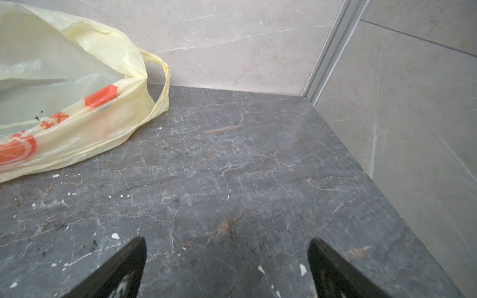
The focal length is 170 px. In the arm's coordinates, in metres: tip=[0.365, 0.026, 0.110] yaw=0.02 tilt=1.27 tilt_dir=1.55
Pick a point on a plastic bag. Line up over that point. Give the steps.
Plastic bag: at (93, 103)
Spot straight below the gripper: (211, 284)
Offset right in the picture ≈ -0.157 m
Offset up in the picture ≈ 0.148 m
Picture right, in the arm's axes = (cos(yaw), sin(yaw)) = (cos(0.02), sin(0.02)) = (1.000, 0.020)
Picture up, in the arm's axes = (-sin(yaw), cos(yaw)) = (-0.020, 1.000)
Move = offset right × picture right + offset up × picture up = -0.157 × (1.000, 0.020) + 0.148 × (-0.020, 1.000) = (-0.160, 0.145) m
Goal = tip + move = (0.365, 0.026) + (-0.160, 0.145) = (0.205, 0.171) m
Length of the move = √((-0.160)² + 0.145²) = 0.216 m
Already lined up (within 0.02 m)? 0.216 ≥ 0.02, so no
